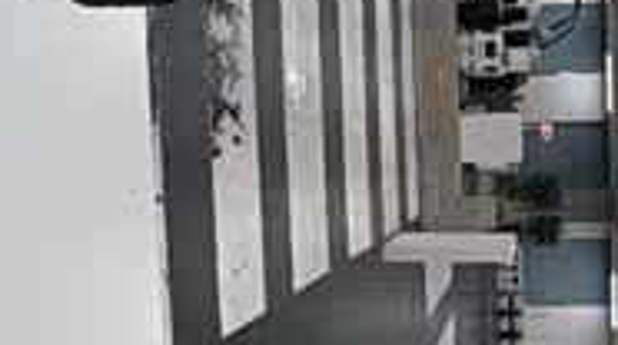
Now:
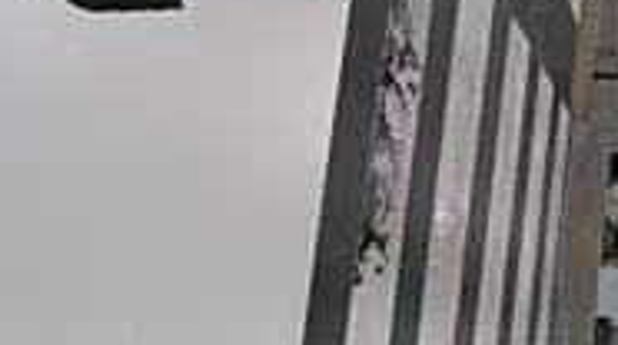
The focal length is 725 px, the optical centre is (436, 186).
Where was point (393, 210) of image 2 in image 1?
[241, 77]
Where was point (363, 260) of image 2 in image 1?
[219, 131]
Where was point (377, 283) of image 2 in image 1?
[237, 153]
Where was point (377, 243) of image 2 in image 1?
[230, 113]
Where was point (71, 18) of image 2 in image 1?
out of view
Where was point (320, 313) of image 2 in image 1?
[182, 189]
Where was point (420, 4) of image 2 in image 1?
out of view
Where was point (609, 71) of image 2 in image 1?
out of view
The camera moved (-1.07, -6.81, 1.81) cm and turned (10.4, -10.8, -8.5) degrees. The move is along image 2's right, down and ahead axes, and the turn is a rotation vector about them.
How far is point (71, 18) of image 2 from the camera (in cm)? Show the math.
In image 1: out of view, so can't triangulate
Depth by eye ≈ 38.4 cm
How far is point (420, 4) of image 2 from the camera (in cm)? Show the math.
In image 1: out of view, so can't triangulate
Depth by eye ≈ 287.1 cm
